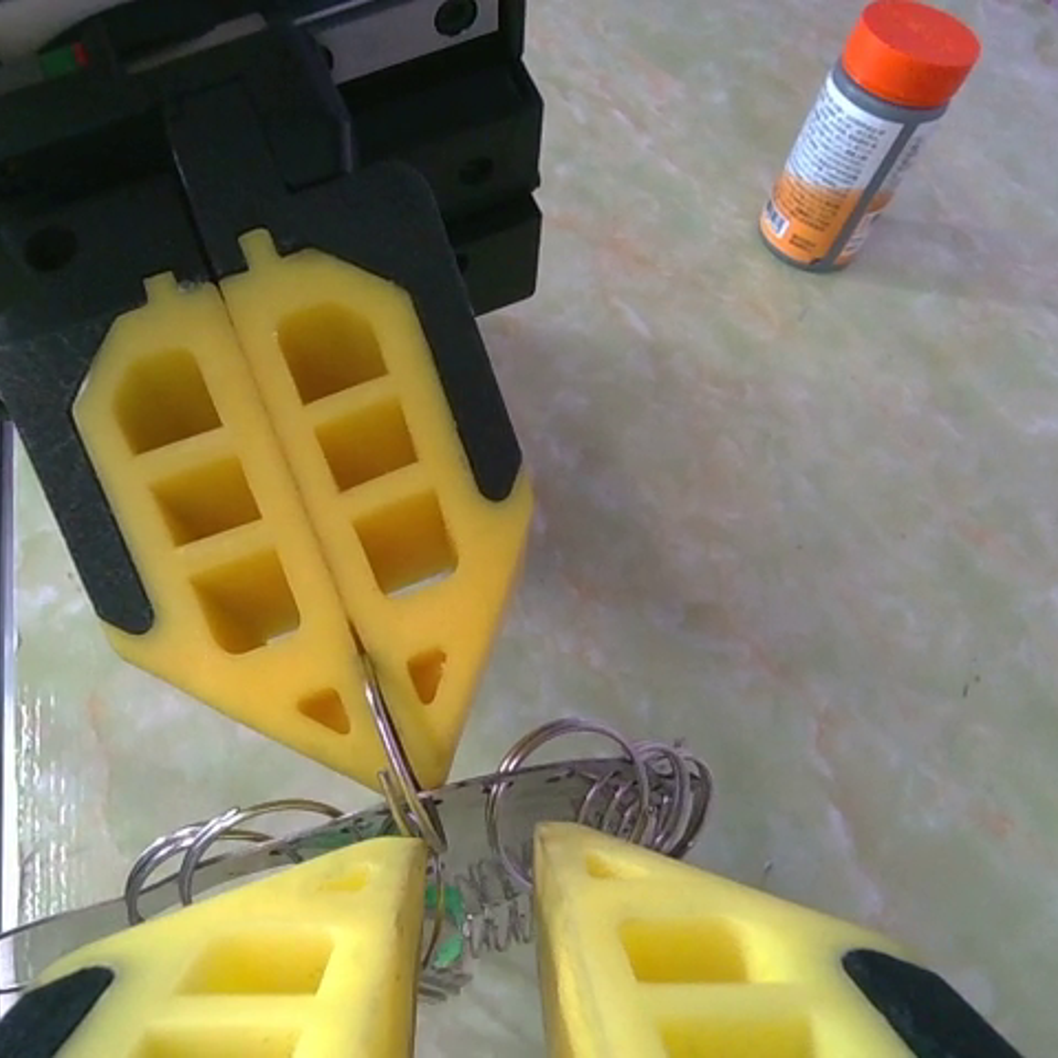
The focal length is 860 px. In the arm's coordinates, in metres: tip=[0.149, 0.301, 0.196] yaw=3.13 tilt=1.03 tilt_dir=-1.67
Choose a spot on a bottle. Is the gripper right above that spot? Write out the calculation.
Bottle: pixel (898, 76)
Spot straight below the gripper: (394, 1014)
Error right in the picture ≈ 0.192 m
Error up in the picture ≈ 0.326 m
Picture right, in the arm's axes = (cos(yaw), sin(yaw)) = (cos(3.13), sin(3.13)) = (-1.000, 0.012)
Picture up, in the arm's axes = (-sin(yaw), cos(yaw)) = (-0.012, -1.000)
Move = error right * picture right + error up * picture up = 0.192 * (-1.000, 0.012) + 0.326 * (-0.012, -1.000) = (-0.196, -0.324) m
Goal = tip + move = (0.149, 0.301) + (-0.196, -0.324) = (-0.047, -0.023) m
Length of the move = sqrt((-0.196)^2 + (-0.324)^2) = 0.379 m
Lined up (within 0.02 m)? 0.379 >= 0.02, so no
